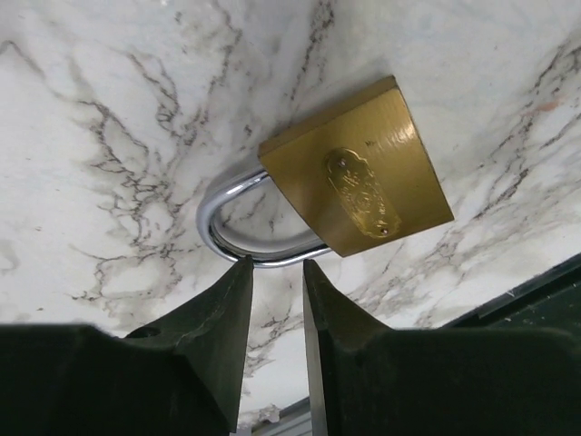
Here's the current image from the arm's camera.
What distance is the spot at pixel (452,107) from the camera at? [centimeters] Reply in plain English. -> Looking through the camera, the spot at pixel (452,107) is about 12.0 cm away.
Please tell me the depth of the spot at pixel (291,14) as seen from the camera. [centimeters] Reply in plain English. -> The distance from the camera to the spot at pixel (291,14) is 10.0 cm.
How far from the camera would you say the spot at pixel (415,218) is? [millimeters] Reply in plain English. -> The spot at pixel (415,218) appears at a camera distance of 136 mm.
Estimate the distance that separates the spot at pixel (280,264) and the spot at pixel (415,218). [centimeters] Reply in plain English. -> The straight-line distance between the spot at pixel (280,264) and the spot at pixel (415,218) is 7.2 cm.
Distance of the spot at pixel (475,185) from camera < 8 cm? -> No
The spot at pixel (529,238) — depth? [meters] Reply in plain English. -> From where the picture was taken, the spot at pixel (529,238) is about 0.169 m away.
